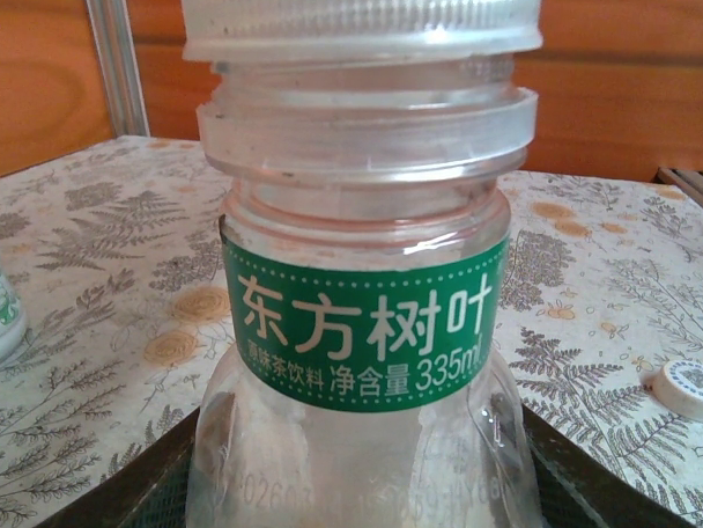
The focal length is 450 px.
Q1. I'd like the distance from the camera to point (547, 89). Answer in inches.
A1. 20.8 in

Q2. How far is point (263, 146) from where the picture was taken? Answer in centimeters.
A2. 6.8 cm

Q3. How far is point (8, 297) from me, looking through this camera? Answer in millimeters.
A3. 226 mm

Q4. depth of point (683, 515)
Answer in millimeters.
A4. 166 mm

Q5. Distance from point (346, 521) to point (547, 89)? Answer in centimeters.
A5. 57.0 cm

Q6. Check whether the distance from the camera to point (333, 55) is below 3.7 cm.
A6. No

